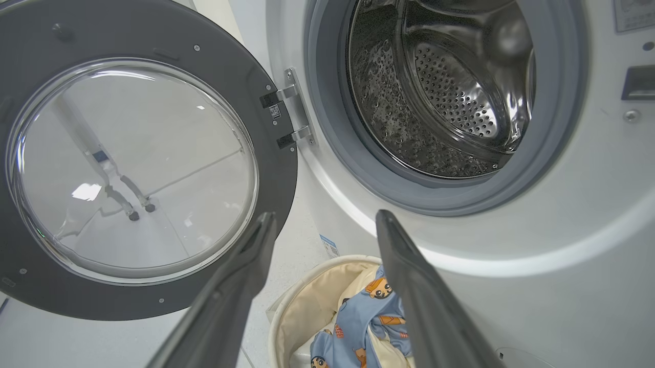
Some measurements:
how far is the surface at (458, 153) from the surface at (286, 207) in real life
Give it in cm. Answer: Close to 44.3 centimeters.
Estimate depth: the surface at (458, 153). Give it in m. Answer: Depth: 0.617 meters.
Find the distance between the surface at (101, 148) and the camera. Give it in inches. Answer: I'd estimate 13.1 inches.
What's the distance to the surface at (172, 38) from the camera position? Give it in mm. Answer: Roughly 316 millimeters from the viewpoint.
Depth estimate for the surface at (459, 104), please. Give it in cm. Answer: 60.0 centimeters from the camera.
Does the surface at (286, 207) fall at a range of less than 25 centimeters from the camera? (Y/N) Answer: N
